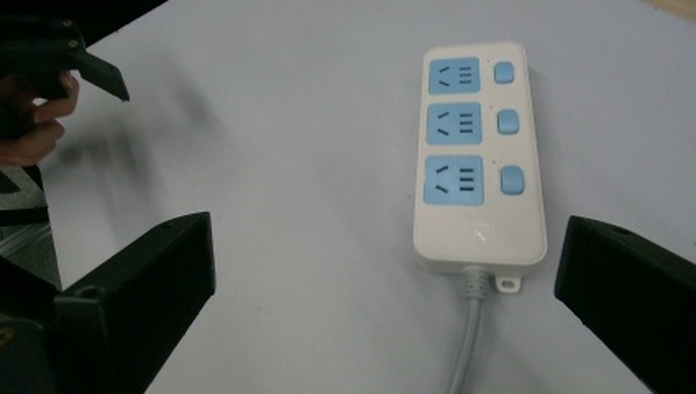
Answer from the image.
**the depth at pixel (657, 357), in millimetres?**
68 mm.

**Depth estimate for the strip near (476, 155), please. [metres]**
0.217 m.

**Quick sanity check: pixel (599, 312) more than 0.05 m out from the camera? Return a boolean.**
True

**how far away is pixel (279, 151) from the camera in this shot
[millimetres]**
292 mm.

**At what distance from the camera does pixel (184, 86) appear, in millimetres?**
359 mm.

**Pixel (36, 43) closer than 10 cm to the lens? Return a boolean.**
False

